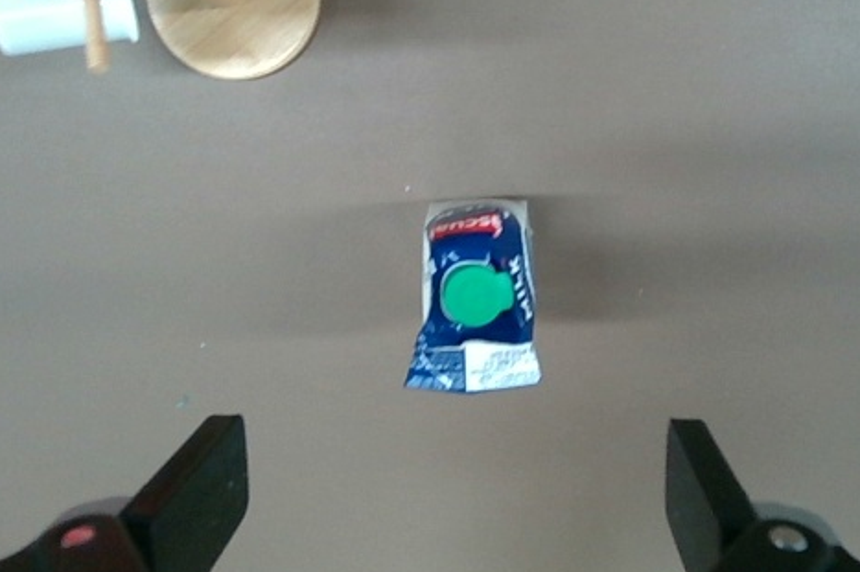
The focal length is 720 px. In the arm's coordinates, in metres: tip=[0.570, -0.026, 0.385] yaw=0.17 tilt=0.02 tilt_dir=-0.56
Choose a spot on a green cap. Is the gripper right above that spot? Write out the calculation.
Green cap: at (477, 293)
Spot straight below the gripper: (476, 276)
Offset right in the picture ≈ 0.001 m
Offset up in the picture ≈ -0.008 m
Picture right, in the arm's axes = (cos(yaw), sin(yaw)) = (cos(0.17), sin(0.17)) = (0.986, 0.169)
Picture up, in the arm's axes = (-sin(yaw), cos(yaw)) = (-0.169, 0.986)
Move = offset right × picture right + offset up × picture up = 0.001 × (0.986, 0.169) + (-0.008) × (-0.169, 0.986) = (0.002, -0.008) m
New position = tip + move = (0.570, -0.026) + (0.002, -0.008) = (0.572, -0.034) m
Length of the move = √(0.002² + (-0.008)²) = 0.008 m
Lined up (within 0.02 m)? 0.008 < 0.02, so yes
